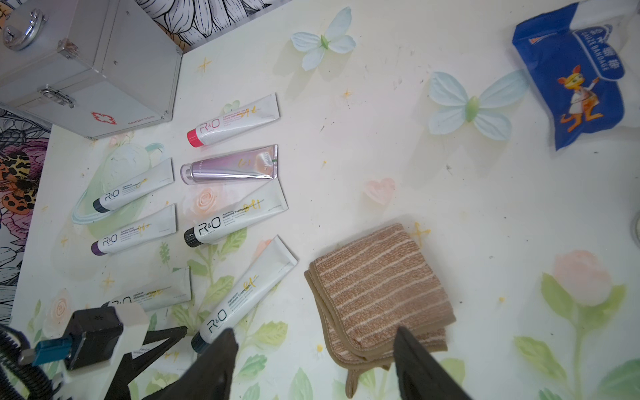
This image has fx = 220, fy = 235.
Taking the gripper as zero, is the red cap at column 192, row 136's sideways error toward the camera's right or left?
Left
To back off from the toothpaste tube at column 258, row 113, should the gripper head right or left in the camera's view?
Right
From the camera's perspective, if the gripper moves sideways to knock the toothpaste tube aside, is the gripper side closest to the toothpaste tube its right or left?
Left
